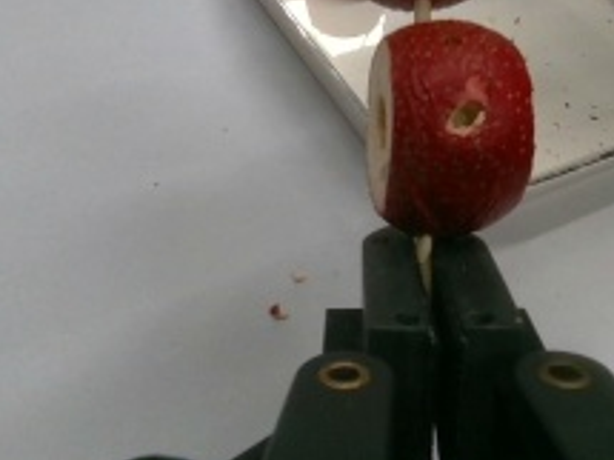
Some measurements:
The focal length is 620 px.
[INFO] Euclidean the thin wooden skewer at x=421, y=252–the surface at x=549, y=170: 104 mm
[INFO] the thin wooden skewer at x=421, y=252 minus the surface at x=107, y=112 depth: -87 mm
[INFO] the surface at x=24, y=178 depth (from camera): 161 mm
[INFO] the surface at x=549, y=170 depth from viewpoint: 177 mm
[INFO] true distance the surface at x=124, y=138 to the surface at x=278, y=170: 42 mm
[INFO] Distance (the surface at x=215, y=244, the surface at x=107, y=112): 55 mm
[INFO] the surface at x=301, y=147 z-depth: 177 mm
